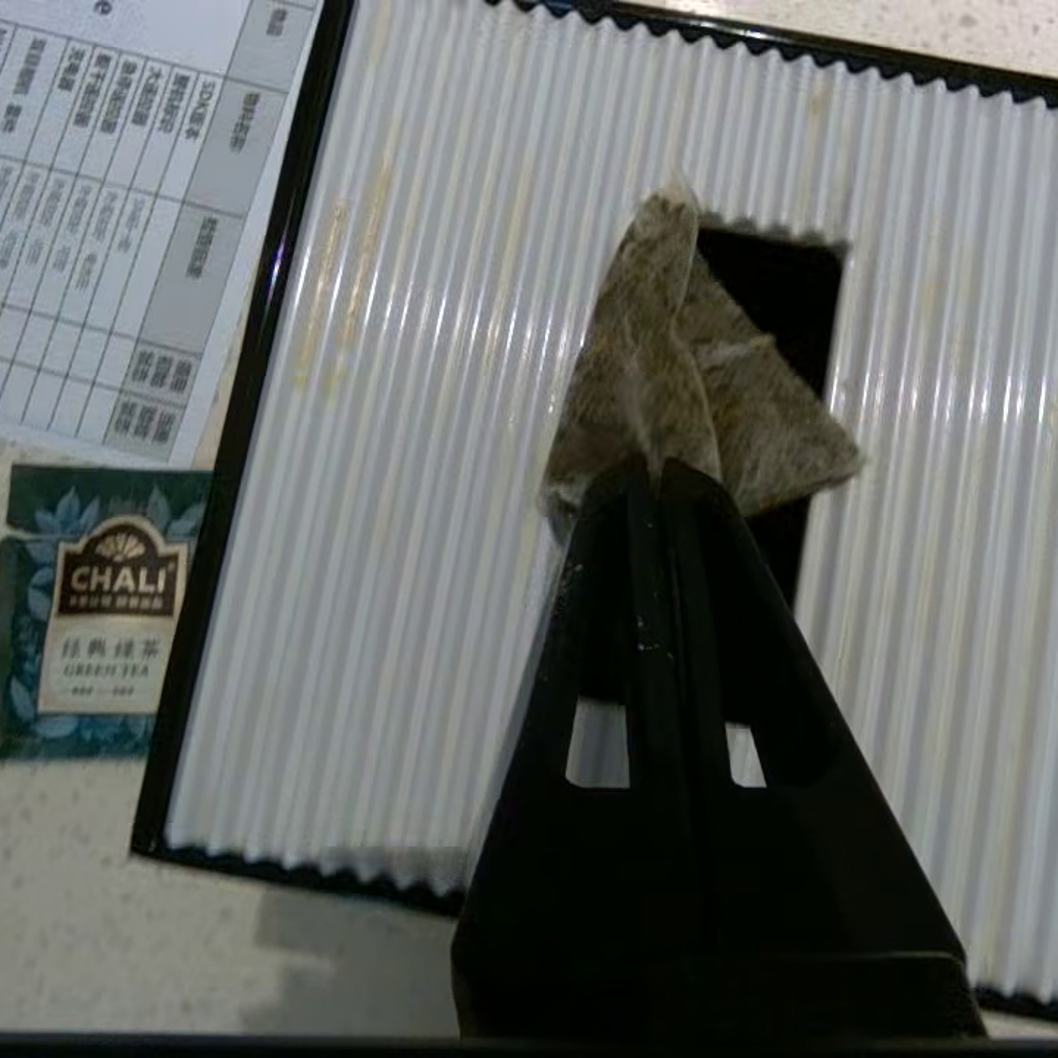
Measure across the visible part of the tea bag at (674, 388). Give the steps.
True span ≈ 3.8 cm
Endpoints: (542, 480), (760, 330)
Span in pixels = √((760 − 542)² + (480 − 330)²) = 265 px
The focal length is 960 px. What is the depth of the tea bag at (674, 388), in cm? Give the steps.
Distance from the camera = focal length × true span ÷ span in pixels = 960 × 3.8 ÷ 265 = 13.8 cm
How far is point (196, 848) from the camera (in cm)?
13.1
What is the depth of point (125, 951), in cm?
27.0
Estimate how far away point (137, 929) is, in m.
0.27
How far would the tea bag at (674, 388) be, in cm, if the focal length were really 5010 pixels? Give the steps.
Distance from the camera = focal length × true span ÷ span in pixels = 5010 × 3.8 ÷ 265 = 71.8 cm
